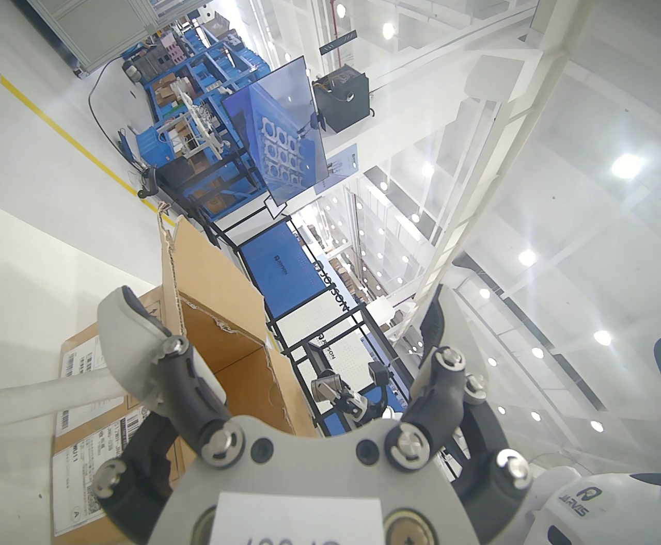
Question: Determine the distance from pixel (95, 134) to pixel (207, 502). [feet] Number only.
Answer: 9.4

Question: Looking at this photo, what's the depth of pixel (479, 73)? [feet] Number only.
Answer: 8.8

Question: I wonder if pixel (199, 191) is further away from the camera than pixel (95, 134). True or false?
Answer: true

